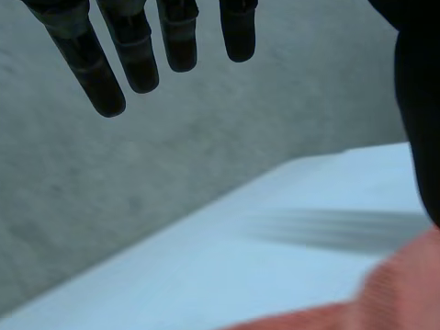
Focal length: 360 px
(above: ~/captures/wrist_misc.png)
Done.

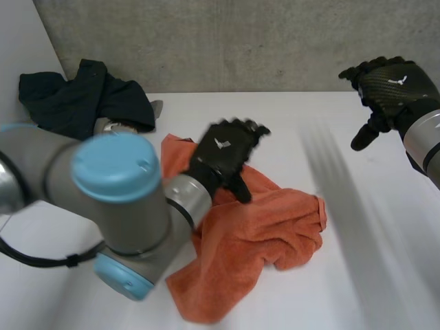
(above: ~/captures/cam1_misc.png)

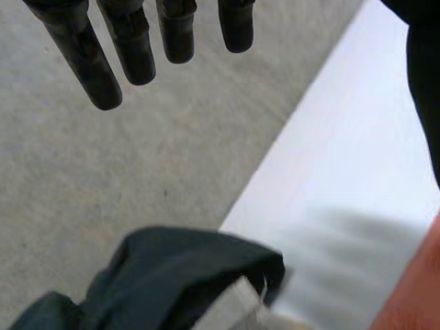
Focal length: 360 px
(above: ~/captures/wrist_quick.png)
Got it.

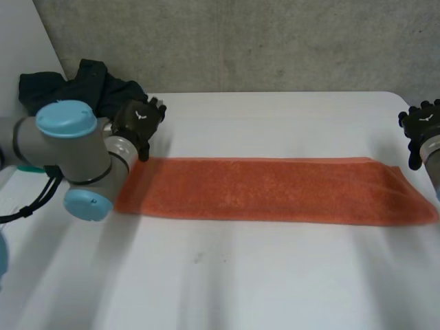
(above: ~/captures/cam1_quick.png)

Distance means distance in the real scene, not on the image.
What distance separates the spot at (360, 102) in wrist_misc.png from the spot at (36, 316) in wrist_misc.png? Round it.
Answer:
1.05 m.
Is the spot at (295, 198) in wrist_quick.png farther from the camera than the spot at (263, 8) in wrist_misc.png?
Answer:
No.
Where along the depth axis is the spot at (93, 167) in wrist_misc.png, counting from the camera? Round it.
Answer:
0.66 m.
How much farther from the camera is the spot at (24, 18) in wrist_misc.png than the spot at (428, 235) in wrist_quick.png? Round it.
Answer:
0.42 m.
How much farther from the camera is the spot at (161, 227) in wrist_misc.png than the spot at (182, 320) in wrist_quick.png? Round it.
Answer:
0.50 m.
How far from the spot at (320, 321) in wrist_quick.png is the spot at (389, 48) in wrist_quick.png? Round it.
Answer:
0.33 m.
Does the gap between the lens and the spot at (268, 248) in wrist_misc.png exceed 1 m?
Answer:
No.
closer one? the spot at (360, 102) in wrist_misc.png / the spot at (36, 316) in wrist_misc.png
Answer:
The spot at (36, 316) in wrist_misc.png.
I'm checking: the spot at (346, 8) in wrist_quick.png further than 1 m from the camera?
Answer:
No.
